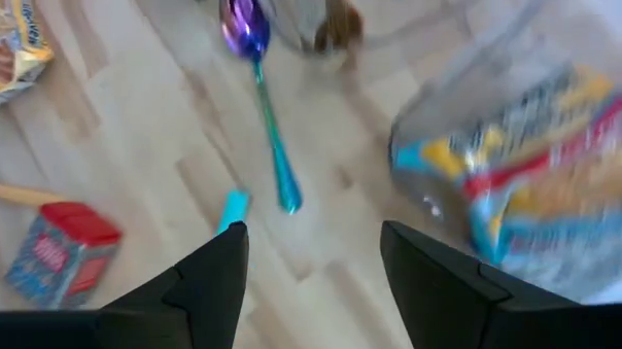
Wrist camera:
Question: After mirroring the image left-to-right, would the spoon located at (245, 26) sit to the right or left of the yellow food packet located at (9, 55)?
Answer: Left.

Question: Is the yellow food packet located at (9, 55)'s pixel x-coordinate less than half the image width?
Answer: Yes.

